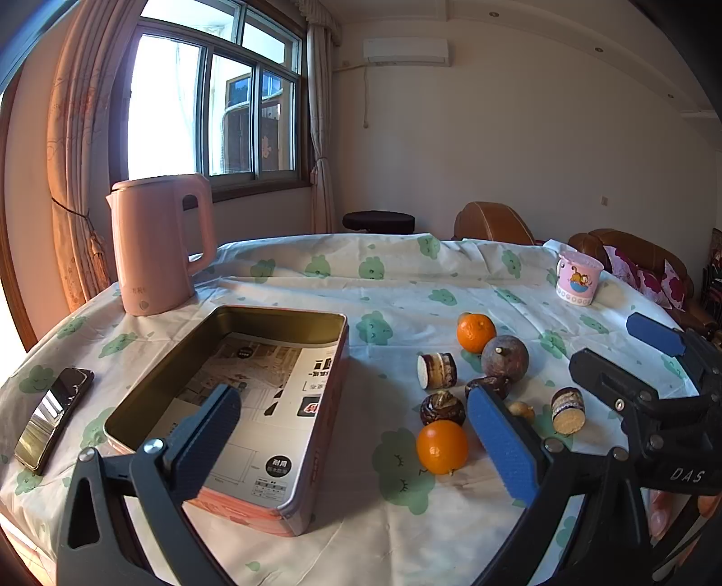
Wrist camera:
Estimate the distance between the camera and the surface at column 164, row 346.
a: 28.2 cm
b: 129.1 cm
c: 60.3 cm
d: 13.2 cm
a: 28.2 cm
From where the camera sits, does the surface at column 449, row 396 lie nearer than the surface at column 202, row 339?
a: Yes
b: No
a: Yes
In this photo, does the open rectangular gold-lined tin seen at column 136, row 397 lie less than 30 cm from the point the shot was taken from?
a: Yes
b: No
a: Yes
What's the distance from my viewpoint to the surface at column 277, row 269?
a: 5.9 cm
b: 45.8 cm
c: 23.1 cm
d: 11.6 cm
b: 45.8 cm
is the surface at column 338, row 301 closer than 20 cm to the camera
a: No
b: Yes
a: No
Looking from the camera, how much further away is the surface at column 293, row 144 than the surface at column 500, row 206?
a: 144.1 cm
b: 222.5 cm
c: 93.4 cm
d: 60.5 cm
d: 60.5 cm
